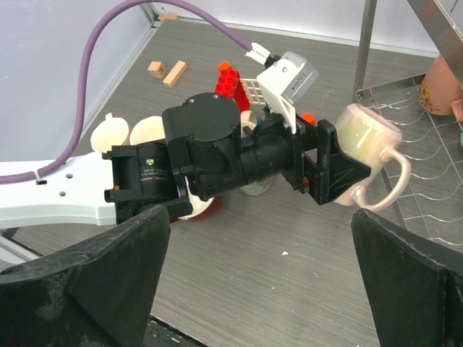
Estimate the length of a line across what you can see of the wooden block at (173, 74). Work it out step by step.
True size ≈ 7.8 cm
Edges: (166, 85), (184, 62)
Size in pixels = √((184 - 166)² + (85 - 62)²) = 29 px
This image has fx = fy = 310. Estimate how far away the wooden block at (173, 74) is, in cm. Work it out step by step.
Distance from the camera = focal length · true size / size in pixels = 310 · 7.8 / 29 = 83.4 cm
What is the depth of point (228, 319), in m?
0.54
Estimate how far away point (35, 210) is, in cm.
27.8
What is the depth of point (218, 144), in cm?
27.5
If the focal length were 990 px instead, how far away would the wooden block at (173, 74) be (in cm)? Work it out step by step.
Distance from the camera = focal length · true size / size in pixels = 990 · 7.8 / 29 = 266.3 cm
